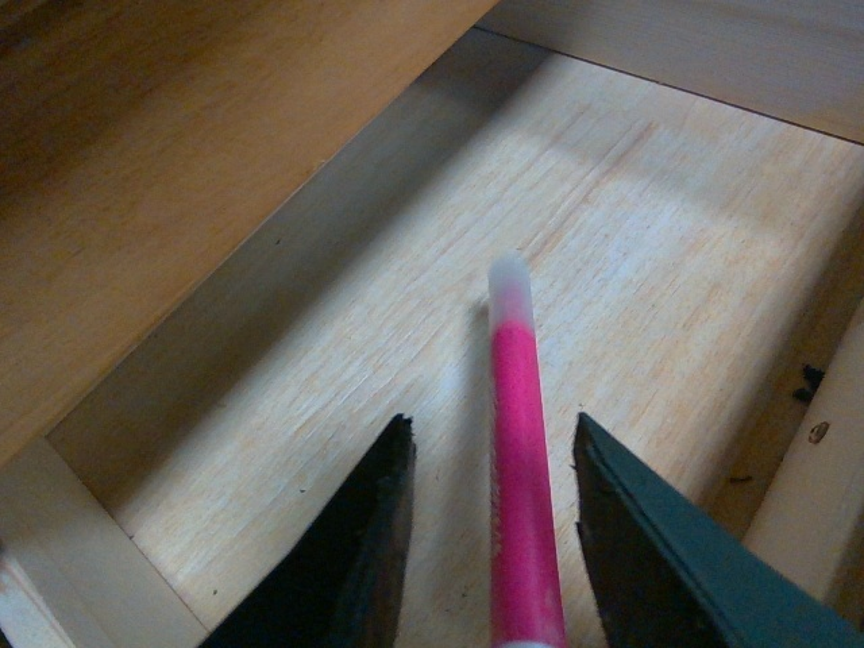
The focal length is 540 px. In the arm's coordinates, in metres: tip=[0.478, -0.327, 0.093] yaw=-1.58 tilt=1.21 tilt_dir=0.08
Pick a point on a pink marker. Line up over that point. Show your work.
Pink marker: pixel (527, 586)
Where the gripper would land: (506, 503)
Gap right in the image: about 0.002 m
Gap up in the image: about -0.019 m
Image right, in the arm's axes = (cos(yaw), sin(yaw)) = (cos(-1.58), sin(-1.58)) = (-0.009, -1.000)
Image up, in the arm's axes = (-sin(yaw), cos(yaw)) = (1.000, -0.009)
Move = gap right * image right + gap up * image up = 0.002 * (-0.009, -1.000) + (-0.019) * (1.000, -0.009) = (-0.019, -0.002) m
Goal = tip + move = (0.478, -0.327) + (-0.019, -0.002) = (0.459, -0.329) m
Length of the move = sqrt((-0.019)^2 + (-0.002)^2) = 0.019 m
Lined up to begin with (within 0.02 m)? 0.019 < 0.02, so yes
